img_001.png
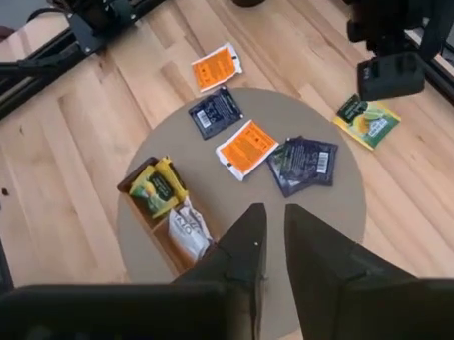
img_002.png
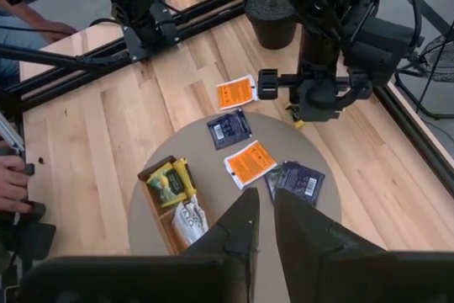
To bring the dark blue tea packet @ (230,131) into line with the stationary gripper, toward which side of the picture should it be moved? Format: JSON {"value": "right"}
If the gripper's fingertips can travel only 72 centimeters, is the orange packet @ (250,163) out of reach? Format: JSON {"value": false}
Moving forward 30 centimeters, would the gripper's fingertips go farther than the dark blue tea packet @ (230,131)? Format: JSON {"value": false}
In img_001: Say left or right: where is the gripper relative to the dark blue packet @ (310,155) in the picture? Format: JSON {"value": "left"}
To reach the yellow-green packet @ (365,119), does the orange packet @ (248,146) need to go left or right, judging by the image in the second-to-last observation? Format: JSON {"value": "right"}
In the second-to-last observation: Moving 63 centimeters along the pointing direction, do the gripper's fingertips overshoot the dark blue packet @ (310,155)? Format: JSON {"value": true}
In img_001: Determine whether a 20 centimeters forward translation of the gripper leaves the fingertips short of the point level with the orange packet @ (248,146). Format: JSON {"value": true}
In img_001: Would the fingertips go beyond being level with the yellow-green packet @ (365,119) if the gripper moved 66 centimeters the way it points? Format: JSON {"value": true}
